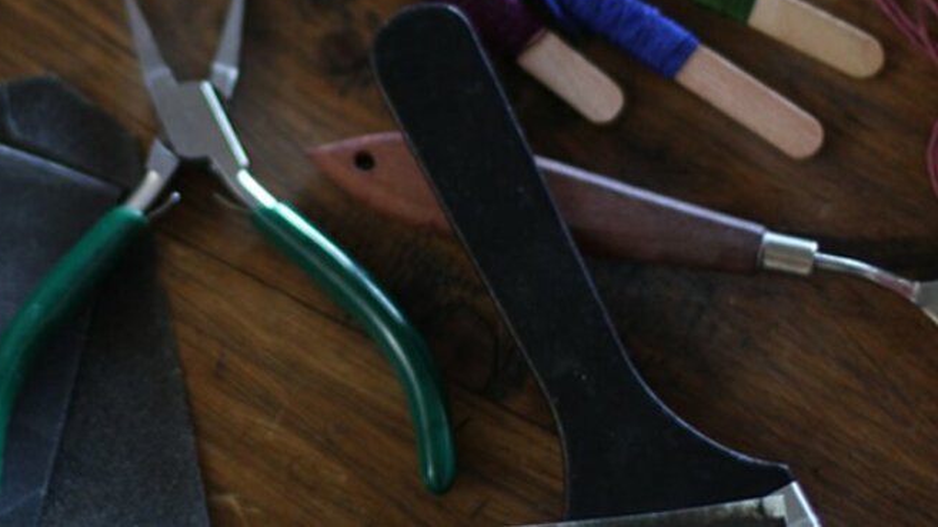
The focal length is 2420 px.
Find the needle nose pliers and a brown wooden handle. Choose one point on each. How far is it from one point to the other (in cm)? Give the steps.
Needle nose pliers: at (129, 224), depth: about 53.0 cm
Brown wooden handle: at (576, 200), depth: about 51.9 cm
Offset in the image plane: about 9.7 cm
Depth offset = 53.0 - 51.9 = 1.1 cm
Total distance = sqrt(offset in the image plane^2 + depth offset^2) = sqrt(9.7^2 + 1.1^2) = 9.8 cm
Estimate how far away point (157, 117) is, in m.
0.550
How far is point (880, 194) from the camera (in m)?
0.523
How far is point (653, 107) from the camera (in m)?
0.537
